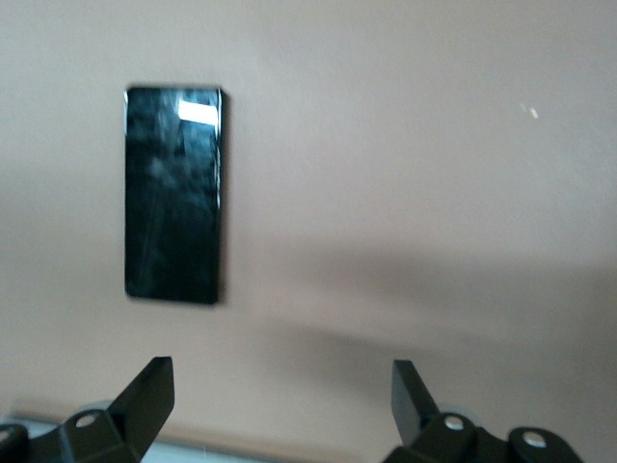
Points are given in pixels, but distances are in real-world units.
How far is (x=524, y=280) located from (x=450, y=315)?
0.191 ft

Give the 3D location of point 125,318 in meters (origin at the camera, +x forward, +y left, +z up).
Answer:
(0.297, 0.148, -0.069)

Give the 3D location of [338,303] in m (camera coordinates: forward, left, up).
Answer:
(0.281, -0.021, -0.053)

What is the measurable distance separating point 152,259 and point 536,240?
0.921 feet

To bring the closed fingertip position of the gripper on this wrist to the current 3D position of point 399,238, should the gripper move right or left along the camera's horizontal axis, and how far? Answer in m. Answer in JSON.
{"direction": "right", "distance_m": 0.075}

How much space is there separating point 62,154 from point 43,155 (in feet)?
0.049

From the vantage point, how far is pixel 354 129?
0.862ft

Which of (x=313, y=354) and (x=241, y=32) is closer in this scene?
(x=241, y=32)

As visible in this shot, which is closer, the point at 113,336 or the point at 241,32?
the point at 241,32

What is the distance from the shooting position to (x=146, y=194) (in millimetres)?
275

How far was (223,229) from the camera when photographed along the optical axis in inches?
11.06

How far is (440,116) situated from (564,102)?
0.271ft

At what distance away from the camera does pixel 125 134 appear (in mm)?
271

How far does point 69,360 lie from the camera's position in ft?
1.005

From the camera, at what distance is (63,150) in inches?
11.12

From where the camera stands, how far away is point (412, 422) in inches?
4.76

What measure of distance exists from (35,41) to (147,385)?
11.14 inches

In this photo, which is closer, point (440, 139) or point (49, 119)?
point (440, 139)

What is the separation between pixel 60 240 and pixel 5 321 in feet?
0.288

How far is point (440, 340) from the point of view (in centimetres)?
27.8

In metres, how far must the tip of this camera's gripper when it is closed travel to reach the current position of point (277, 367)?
0.137

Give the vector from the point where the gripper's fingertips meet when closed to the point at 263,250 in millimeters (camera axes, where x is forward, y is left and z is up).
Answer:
(117, 25, 47)

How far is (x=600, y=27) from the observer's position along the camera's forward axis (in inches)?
9.52

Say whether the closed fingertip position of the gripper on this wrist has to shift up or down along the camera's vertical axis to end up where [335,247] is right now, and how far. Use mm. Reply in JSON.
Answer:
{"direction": "up", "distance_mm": 49}

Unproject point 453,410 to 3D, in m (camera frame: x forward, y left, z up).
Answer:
(0.284, -0.110, -0.136)
